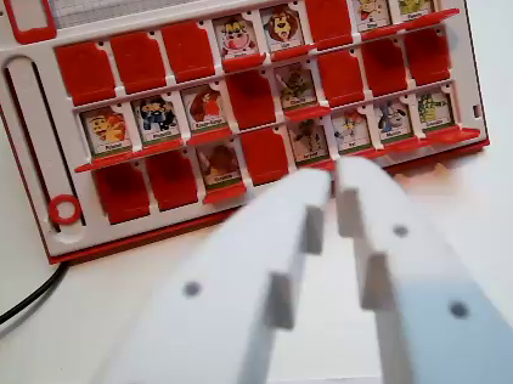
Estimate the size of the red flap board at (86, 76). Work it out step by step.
Actual span ≈ 3.5 cm
Edges: (79, 44), (93, 101)
Span in pixels = √((93 - 79)² + (101 - 44)²) = 59 px
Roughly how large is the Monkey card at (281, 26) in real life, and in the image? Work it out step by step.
Actual span ≈ 2.8 cm
Edges: (277, 6), (287, 48)
Span in pixels = √((287 - 277)² + (48 - 6)²) = 43 px
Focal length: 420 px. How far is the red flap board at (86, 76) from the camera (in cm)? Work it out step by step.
Distance = focal length · actual span / span in pixels = 420 · 3.5 / 59 = 24.9 cm
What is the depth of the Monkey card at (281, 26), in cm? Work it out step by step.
Distance = focal length · actual span / span in pixels = 420 · 2.8 / 43 = 27.3 cm
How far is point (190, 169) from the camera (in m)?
0.28
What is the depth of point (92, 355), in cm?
24.5
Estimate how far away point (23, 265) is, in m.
0.28
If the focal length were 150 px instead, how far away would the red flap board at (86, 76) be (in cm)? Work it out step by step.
Distance = focal length · actual span / span in pixels = 150 · 3.5 / 59 = 8.9 cm
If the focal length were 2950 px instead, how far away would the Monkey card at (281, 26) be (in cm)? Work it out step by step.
Distance = focal length · actual span / span in pixels = 2950 · 2.8 / 43 = 192.1 cm
